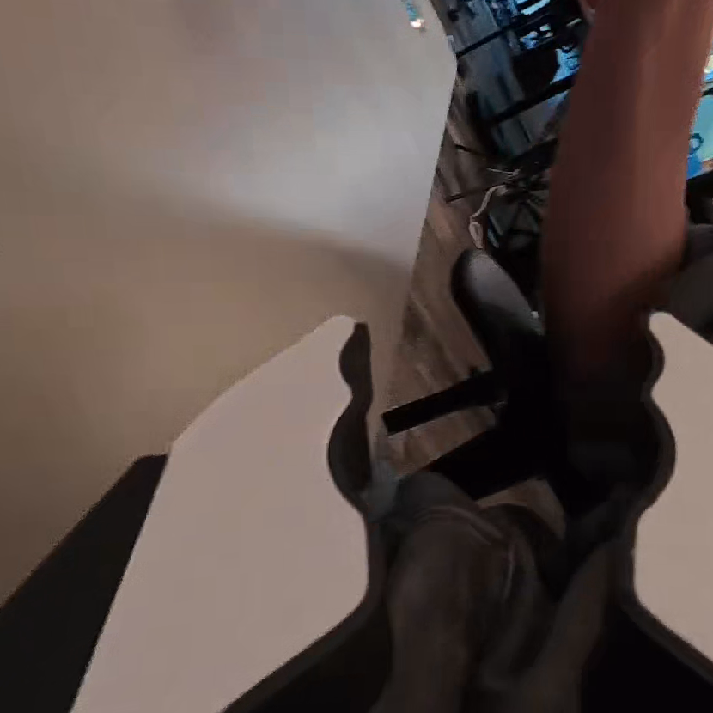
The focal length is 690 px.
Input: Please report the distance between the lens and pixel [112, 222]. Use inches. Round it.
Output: That's 8 inches.
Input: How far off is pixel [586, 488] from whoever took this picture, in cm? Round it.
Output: Depth: 43 centimeters.
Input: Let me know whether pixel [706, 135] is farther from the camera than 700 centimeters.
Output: Nope.
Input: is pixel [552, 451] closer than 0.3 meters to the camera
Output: Nope.
